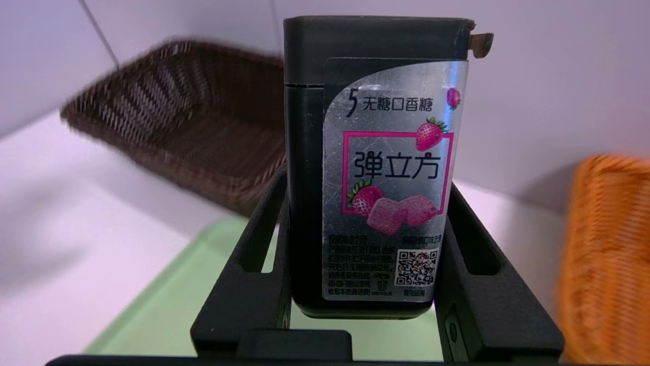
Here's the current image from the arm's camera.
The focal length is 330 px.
d_depth(pixel (175, 44), pixel (411, 285)):
366 mm
far object pixel (571, 24) vs pixel (303, 78):
pixel (571, 24)
less depth (pixel (16, 204) vs pixel (340, 269)):
pixel (340, 269)
lens-to-pixel (44, 212) distance:
395 mm
